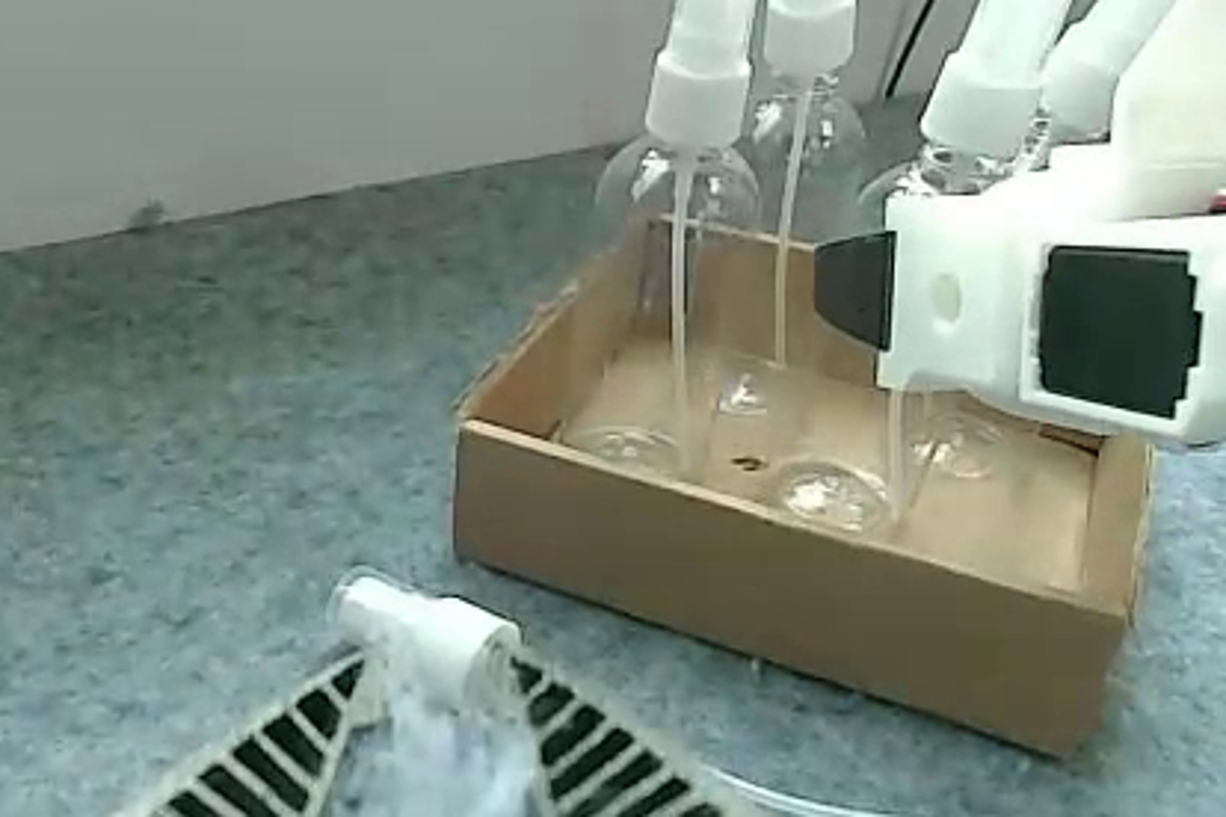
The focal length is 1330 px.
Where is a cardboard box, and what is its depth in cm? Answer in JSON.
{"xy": [978, 611], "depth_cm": 28.6}
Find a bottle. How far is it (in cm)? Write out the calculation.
Position in the image: (676, 193)
Opposite edges: (595, 195), (757, 216)
Span in the image = √((757 − 595)² + (216 − 195)²) = 163 px
Actual span ≈ 4.1 cm
Depth = focal length × actual span / span in the image = 1330 × 4.1 / 163 = 33.5 cm
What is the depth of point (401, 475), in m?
0.374
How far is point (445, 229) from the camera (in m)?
0.513
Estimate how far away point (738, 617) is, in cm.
31.3
